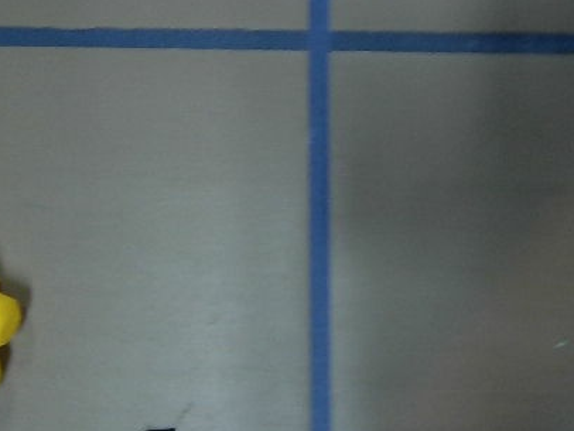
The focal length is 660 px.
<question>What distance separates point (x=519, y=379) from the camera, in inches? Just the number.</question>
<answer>12.5</answer>
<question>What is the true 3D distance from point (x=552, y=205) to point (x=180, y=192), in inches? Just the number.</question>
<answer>7.3</answer>
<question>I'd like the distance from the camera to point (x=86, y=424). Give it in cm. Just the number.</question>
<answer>35.1</answer>
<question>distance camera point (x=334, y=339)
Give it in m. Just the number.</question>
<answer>0.330</answer>
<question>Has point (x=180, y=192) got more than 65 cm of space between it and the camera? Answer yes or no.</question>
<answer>No.</answer>
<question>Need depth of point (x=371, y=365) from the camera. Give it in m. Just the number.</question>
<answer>0.328</answer>
